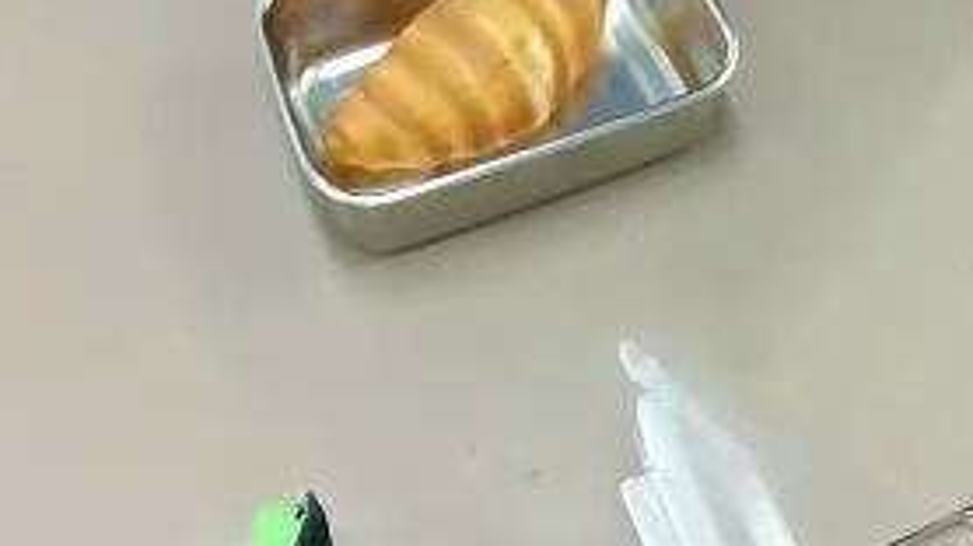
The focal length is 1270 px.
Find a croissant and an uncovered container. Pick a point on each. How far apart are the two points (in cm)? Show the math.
Croissant: at (498, 57), depth: about 52.8 cm
Uncovered container: at (334, 12), depth: about 55.2 cm
Offset in the image plane: about 7.8 cm
Depth offset = 55.2 - 52.8 = 2.4 cm
Total distance = sqrt(offset in the image plane^2 + depth offset^2) = sqrt(7.8^2 + 2.4^2) = 8.2 cm
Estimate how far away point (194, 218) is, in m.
0.529
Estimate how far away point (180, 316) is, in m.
0.503
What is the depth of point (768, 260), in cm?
52.6
